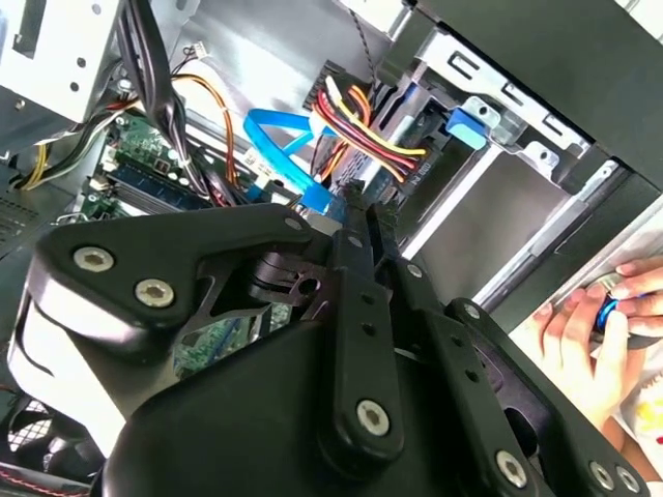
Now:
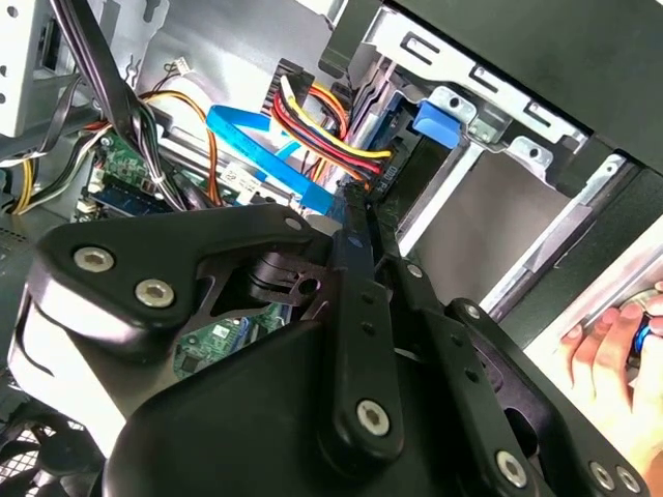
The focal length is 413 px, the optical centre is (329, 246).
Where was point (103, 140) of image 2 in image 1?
[118, 119]
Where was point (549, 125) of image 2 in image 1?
[561, 134]
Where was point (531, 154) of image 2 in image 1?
[541, 157]
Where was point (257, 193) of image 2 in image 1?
[271, 180]
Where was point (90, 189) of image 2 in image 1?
[105, 168]
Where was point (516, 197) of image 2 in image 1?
[514, 189]
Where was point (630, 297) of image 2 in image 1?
[595, 279]
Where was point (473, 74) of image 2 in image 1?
[505, 89]
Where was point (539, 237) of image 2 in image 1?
[542, 228]
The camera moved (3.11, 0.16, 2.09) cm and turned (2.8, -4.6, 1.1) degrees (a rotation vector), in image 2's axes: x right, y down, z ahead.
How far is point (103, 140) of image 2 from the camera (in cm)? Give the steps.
Same point in image 1: (118, 119)
Lens distortion: small
With the camera's turn undone = (118, 119) rotated by (-2.8, 4.6, -1.1) degrees = (159, 148)
Shift in x = 159 − 103 = 56 px
Pixels from centre = 159 − 329 = -170 px
Depth = (focal length × move right − pixels from centre × move ahead) / shift = (413 × 3.11 − (-170) × 2.09) / 56 = (1284.43 − (-355.3)) / 56 = 1639.73 / 56 = 29.3 cm
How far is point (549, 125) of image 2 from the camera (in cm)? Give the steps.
Same point in image 1: (561, 134)
Lens distortion: small
With the camera's turn undone = (561, 134) rotated by (-2.8, 4.6, -1.1) degrees = (601, 145)
Shift in x = 601 − 549 = 52 px
Pixels from centre = 601 − 329 = 272 px
Depth = (focal length × move right − pixels from centre × move ahead) / shift = (413 × 3.11 − 272 × 2.09) / 52 = (1284.43 − 568.48) / 52 = 715.95 / 52 = 13.8 cm
